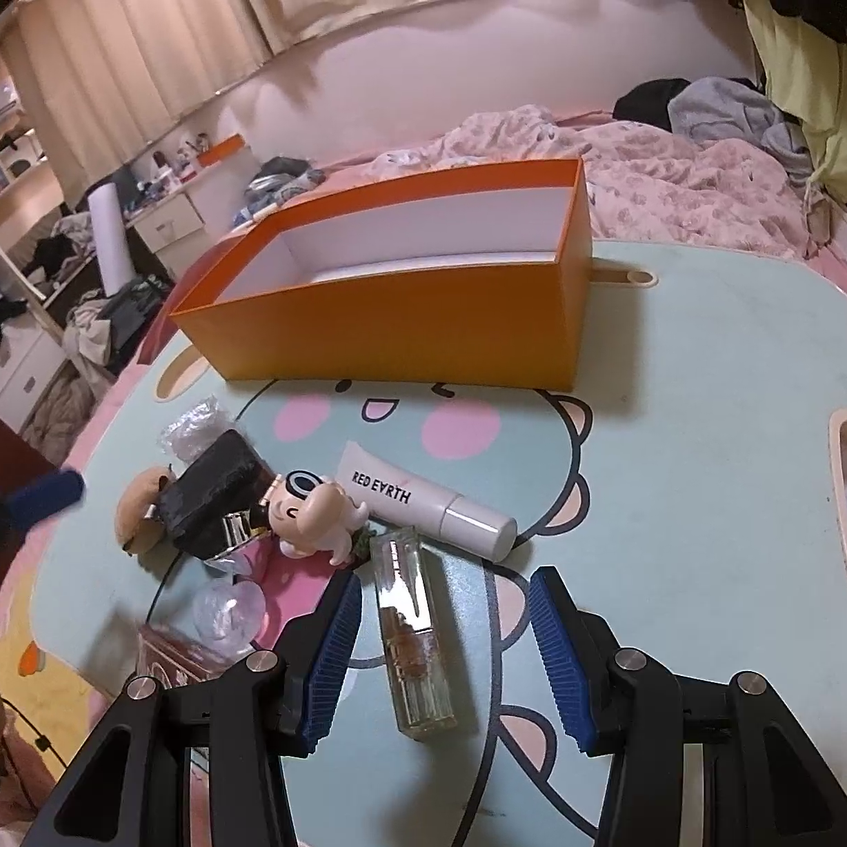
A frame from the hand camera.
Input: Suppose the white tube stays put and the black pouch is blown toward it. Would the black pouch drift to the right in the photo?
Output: Yes.
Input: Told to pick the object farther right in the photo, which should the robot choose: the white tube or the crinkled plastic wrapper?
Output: The white tube.
